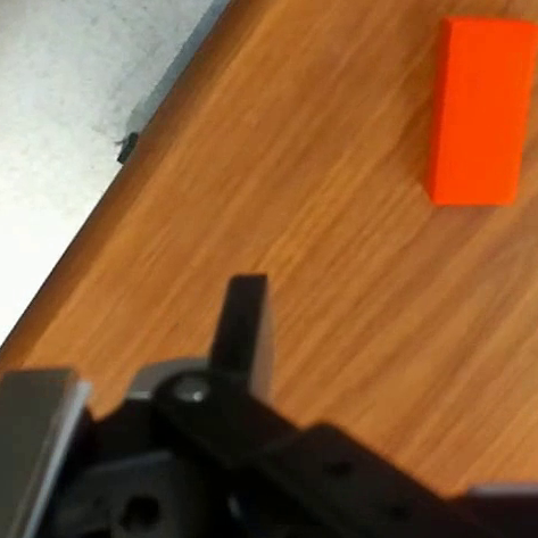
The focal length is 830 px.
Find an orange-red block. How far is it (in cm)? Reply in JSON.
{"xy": [487, 46], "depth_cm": 26.5}
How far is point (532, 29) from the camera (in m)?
0.265
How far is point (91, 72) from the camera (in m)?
1.004
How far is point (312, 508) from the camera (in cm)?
8.4
